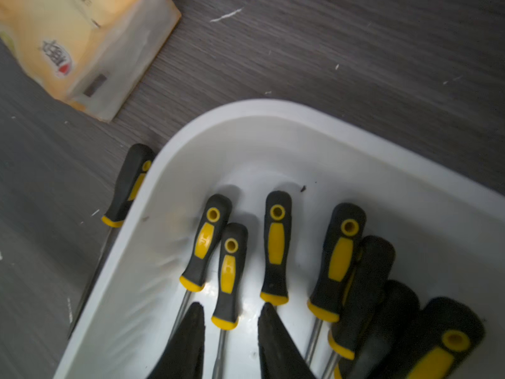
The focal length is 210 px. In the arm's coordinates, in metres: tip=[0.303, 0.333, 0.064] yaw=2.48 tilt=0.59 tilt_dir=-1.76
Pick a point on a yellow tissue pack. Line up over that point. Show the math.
Yellow tissue pack: pixel (85, 46)
Where the gripper would land: (256, 279)
Gap right in the image ≈ -0.096 m
Gap up in the image ≈ 0.133 m
Image right, in the arm's axes = (cos(yaw), sin(yaw)) = (cos(2.48), sin(2.48)) = (-0.789, 0.614)
Image up, in the arm's axes = (-sin(yaw), cos(yaw)) = (-0.614, -0.789)
Move = gap right × image right + gap up × image up = -0.096 × (-0.789, 0.614) + 0.133 × (-0.614, -0.789) = (-0.006, -0.164) m
Target = tip + move = (0.303, 0.333) + (-0.006, -0.164) = (0.297, 0.169) m
Length of the move = √((-0.006)² + (-0.164)²) = 0.164 m
Lined up before moving (within 0.02 m)? 0.164 ≥ 0.02, so no
